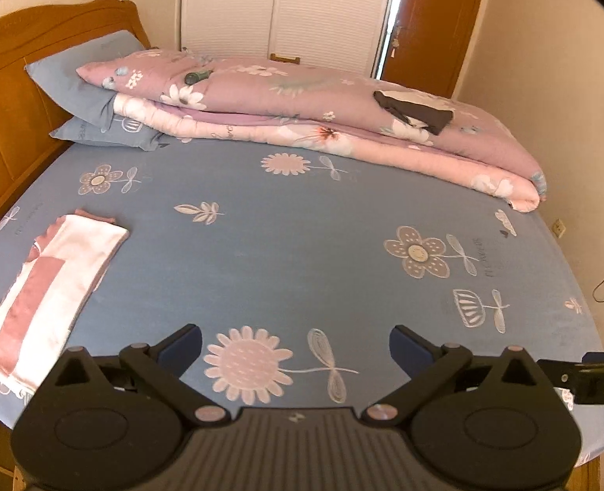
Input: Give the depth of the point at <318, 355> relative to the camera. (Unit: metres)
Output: Approx. 0.504 metres.
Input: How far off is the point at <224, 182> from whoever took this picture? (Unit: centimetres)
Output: Approx. 80.2 centimetres.
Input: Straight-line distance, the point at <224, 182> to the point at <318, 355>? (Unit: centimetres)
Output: Approx. 54.3 centimetres.
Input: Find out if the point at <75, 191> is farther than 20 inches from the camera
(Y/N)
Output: Y.
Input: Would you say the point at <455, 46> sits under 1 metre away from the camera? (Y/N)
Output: N.
